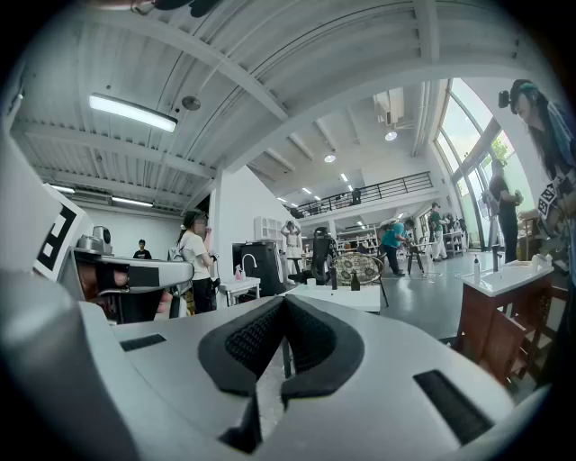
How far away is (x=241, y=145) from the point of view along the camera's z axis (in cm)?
194.5

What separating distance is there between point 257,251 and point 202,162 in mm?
2051

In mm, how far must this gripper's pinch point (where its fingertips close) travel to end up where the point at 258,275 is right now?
2180

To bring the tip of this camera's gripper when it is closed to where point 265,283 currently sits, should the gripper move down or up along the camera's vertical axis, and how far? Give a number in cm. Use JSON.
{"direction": "down", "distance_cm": 84.2}

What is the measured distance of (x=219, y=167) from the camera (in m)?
2.339

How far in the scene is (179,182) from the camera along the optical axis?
273.1 cm

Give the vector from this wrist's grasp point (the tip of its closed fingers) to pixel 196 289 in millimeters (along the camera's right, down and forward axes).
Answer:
(-922, 590, 1076)

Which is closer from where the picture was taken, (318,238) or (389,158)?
(318,238)

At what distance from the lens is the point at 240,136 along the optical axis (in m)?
1.833

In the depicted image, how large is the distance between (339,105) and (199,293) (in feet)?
8.432

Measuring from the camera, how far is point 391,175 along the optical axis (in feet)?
16.690

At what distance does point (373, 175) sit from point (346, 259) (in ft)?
20.944

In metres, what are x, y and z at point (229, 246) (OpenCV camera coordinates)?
(-0.925, 0.309, 2.116)

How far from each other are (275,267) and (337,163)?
6.250m

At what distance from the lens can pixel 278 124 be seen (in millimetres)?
1502

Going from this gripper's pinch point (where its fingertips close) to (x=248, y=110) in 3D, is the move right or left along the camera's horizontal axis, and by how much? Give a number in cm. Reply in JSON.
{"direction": "left", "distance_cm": 48.4}

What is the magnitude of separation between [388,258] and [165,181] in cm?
579.6

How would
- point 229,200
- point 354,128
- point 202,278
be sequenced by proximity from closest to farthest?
point 202,278
point 229,200
point 354,128

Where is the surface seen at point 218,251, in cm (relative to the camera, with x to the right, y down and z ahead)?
(-105.6, 37.6, 195.7)

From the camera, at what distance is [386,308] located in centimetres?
129.3

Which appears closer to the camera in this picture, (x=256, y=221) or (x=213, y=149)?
(x=213, y=149)

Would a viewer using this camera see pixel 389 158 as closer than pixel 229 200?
No

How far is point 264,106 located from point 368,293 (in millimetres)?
2259

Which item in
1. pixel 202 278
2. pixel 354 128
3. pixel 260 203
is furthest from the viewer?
pixel 354 128

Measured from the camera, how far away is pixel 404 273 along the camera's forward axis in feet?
8.355

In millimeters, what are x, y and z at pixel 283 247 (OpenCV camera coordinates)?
(-82, 651, 4432)

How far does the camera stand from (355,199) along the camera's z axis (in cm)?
613.2
